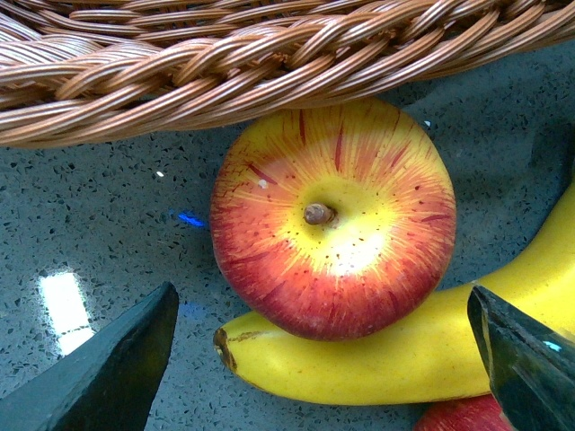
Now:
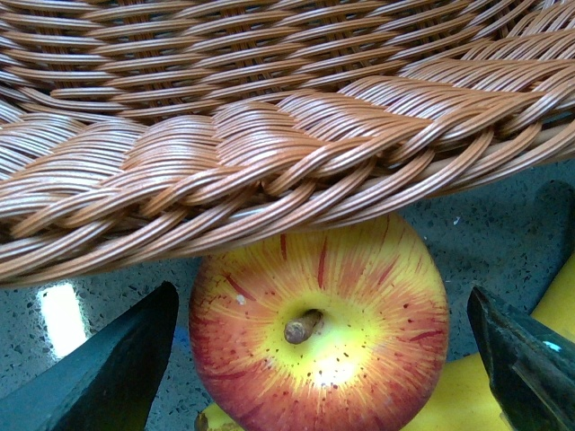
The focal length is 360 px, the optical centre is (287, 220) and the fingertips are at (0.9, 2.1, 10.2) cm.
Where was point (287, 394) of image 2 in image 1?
[308, 272]
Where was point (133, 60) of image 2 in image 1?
out of view
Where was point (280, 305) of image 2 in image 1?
[300, 189]
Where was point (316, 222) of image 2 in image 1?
[332, 91]
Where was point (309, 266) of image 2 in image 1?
[327, 149]
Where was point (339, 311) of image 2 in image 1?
[354, 197]
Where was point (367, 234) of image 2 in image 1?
[381, 121]
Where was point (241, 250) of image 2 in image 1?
[262, 140]
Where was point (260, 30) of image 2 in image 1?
out of view
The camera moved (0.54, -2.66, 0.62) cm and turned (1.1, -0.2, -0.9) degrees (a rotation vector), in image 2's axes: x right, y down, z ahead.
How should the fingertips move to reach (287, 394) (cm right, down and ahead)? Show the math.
In image 1: (308, 272)
Lens distortion: small
Without the rotation = (308, 272) rotated by (-1.1, 0.2, 0.9) degrees = (308, 279)
Shift in y = 279 - 394 = -115 px
Pixels from centre = 279 - 220 = 59 px
Depth = (focal length · move down - pixels from centre · move ahead) / shift = (360 · (-2.66) - 59 · 0.62) / (-115) = (-957.6 - 36.58) / (-115) = -994.18 / (-115) = 8.6 cm
Right of the camera = (x - centre x) · depth / focal length = (287 - 287) · 8.6 / 360 = 0.0 cm
Down from the camera = (y - centre y) · depth / focal length = (394 - 220) · 8.6 / 360 = 4.2 cm
From the fingertips = (right, down, depth) - fingertips = (0.0, 4.2, 8.6) - (0.9, 2.1, 10.2) = (-0.9, 2.1, -1.6) cm
Between the fingers? maybe
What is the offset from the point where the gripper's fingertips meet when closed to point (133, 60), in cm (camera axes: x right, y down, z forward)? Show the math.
In image 1: out of view, so can't triangulate
Depth ≈ 11.8 cm
Right of the camera = (x - centre x) · depth / focal length = (133 - 287) · 11.8 / 360 = -5.0 cm
Down from the camera = (y - centre y) · depth / focal length = (60 - 220) · 11.8 / 360 = -5.2 cm
From the fingertips = (right, down, depth) - fingertips = (-5.0, -5.2, 11.8) - (0.9, 2.1, 10.2) = (-5.9, -7.3, 1.6) cm
Between the fingers? no
